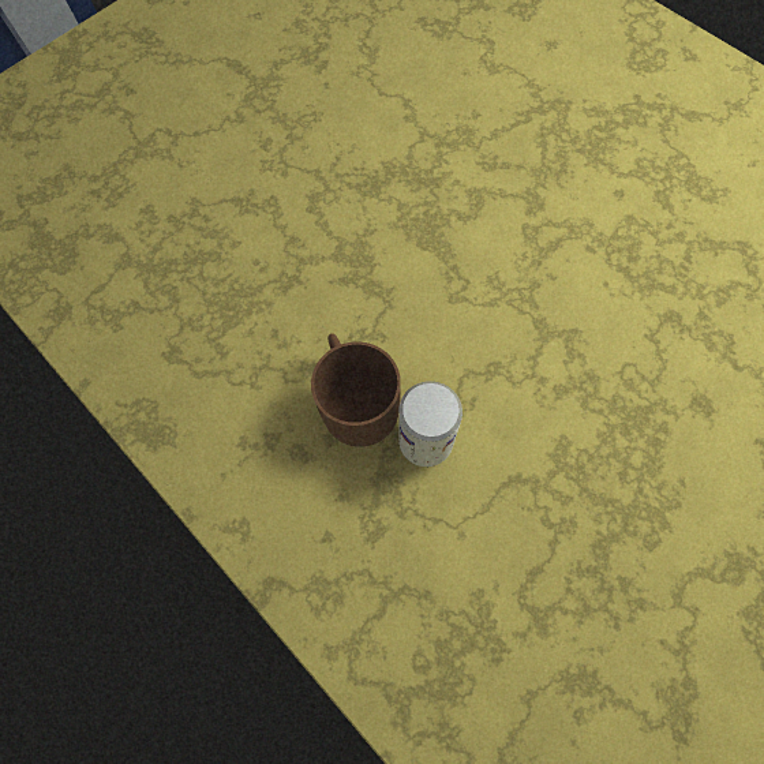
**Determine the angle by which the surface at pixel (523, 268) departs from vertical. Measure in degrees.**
approximately 90°

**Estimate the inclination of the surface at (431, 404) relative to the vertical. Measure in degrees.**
approximately 90°

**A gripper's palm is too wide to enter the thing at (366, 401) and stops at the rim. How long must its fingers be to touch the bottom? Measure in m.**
approximately 0.093 m

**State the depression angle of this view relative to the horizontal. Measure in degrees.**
approximately 69°

